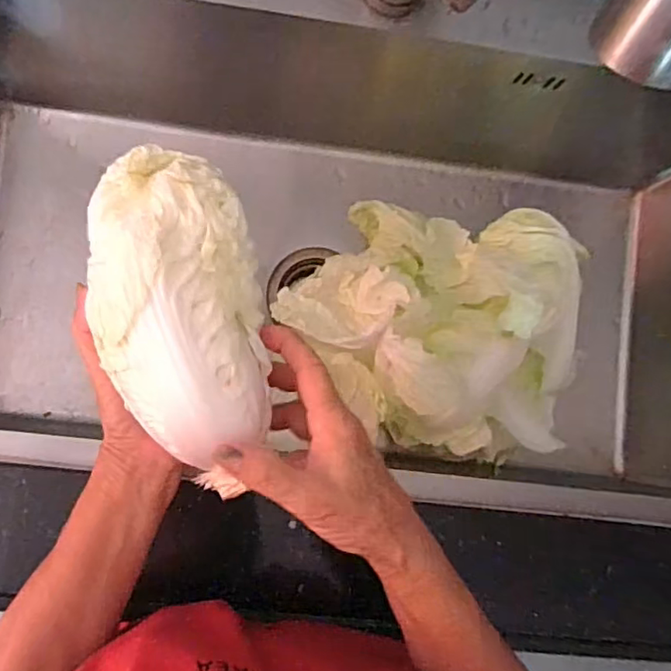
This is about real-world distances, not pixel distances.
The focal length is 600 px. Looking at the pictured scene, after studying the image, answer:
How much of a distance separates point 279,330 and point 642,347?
62.6 centimetres

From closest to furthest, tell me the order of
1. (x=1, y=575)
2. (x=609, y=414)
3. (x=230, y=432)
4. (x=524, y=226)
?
1. (x=230, y=432)
2. (x=1, y=575)
3. (x=524, y=226)
4. (x=609, y=414)

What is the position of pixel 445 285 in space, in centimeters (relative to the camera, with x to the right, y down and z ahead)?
(10.6, -4.7, 65.7)

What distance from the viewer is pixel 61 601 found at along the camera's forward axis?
32.4 cm

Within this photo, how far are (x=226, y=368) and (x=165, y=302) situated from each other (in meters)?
0.05

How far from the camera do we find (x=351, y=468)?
317mm

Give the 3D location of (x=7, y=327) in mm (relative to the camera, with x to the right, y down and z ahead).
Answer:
(-348, -8, 594)

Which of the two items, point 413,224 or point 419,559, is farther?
point 413,224

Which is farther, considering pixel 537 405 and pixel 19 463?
pixel 537 405

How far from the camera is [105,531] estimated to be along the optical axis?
0.34m

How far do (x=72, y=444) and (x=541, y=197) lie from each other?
0.58 meters

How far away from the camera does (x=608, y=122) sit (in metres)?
0.75

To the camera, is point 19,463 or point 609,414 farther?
point 609,414

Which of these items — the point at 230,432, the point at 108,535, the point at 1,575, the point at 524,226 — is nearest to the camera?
the point at 230,432

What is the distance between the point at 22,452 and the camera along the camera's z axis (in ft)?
1.33

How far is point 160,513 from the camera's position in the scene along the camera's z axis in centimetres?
36.7

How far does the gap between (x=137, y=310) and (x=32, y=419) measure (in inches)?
13.31

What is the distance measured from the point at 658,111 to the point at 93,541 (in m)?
0.70

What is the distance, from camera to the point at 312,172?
71.0 centimetres

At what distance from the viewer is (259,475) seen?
305 mm

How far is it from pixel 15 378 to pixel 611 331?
2.175 ft

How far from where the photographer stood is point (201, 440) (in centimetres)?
30.9

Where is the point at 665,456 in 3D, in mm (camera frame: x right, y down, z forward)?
(396, 156, 807)
